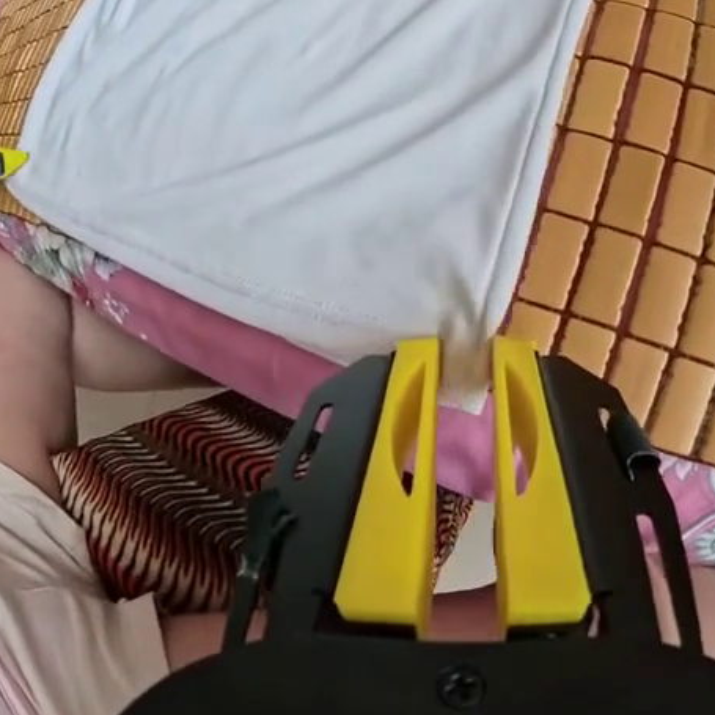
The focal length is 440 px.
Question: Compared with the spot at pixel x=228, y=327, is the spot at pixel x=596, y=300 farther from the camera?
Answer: No

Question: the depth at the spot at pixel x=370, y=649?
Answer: 5.1 centimetres

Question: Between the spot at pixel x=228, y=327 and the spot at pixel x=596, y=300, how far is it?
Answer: 20.0 centimetres

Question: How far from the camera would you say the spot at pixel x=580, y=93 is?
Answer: 16.8 centimetres

